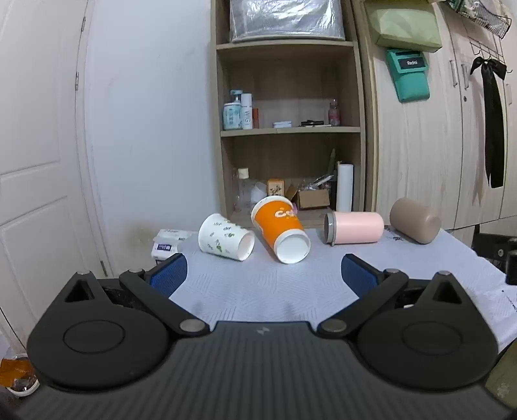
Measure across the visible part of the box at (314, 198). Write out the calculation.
Real span ≈ 13.2 cm
Edges: (295, 200), (329, 197)
Span in pixels = sqrt((329 - 295)^2 + (200 - 197)^2) = 34 px
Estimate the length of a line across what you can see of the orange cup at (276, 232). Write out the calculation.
Real span ≈ 6.9 cm
Edges: (266, 241), (297, 218)
Span in pixels = sqrt((297 - 266)^2 + (241 - 218)^2) = 39 px
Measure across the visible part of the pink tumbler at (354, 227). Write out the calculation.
Real span ≈ 6.1 cm
Edges: (354, 211), (354, 243)
Span in pixels = 243 - 211 = 32 px
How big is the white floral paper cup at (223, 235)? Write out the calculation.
Real span ≈ 9.9 cm
Edges: (199, 229), (254, 243)
Span in pixels = sqrt((254 - 199)^2 + (243 - 229)^2) = 57 px
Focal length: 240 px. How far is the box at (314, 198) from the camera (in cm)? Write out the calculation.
Depth = focal length * real span / span in pixels = 240 * 13.2 / 34 = 93.2 cm
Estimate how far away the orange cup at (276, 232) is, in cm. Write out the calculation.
Depth = focal length * real span / span in pixels = 240 * 6.9 / 39 = 42.5 cm
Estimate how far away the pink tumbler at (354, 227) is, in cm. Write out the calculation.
Depth = focal length * real span / span in pixels = 240 * 6.1 / 32 = 45.8 cm
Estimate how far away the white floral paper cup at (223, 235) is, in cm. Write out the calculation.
Depth = focal length * real span / span in pixels = 240 * 9.9 / 57 = 41.7 cm
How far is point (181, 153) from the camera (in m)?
1.126
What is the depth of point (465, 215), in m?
0.703
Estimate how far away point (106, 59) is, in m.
0.979
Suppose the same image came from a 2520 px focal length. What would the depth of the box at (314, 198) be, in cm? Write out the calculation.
Depth = focal length * real span / span in pixels = 2520 * 13.2 / 34 = 978.4 cm
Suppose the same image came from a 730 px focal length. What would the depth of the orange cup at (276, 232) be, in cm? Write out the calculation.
Depth = focal length * real span / span in pixels = 730 * 6.9 / 39 = 129.2 cm
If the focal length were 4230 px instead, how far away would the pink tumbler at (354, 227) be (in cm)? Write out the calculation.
Depth = focal length * real span / span in pixels = 4230 * 6.1 / 32 = 806.3 cm
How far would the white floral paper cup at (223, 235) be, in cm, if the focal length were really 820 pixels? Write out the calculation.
Depth = focal length * real span / span in pixels = 820 * 9.9 / 57 = 142.4 cm
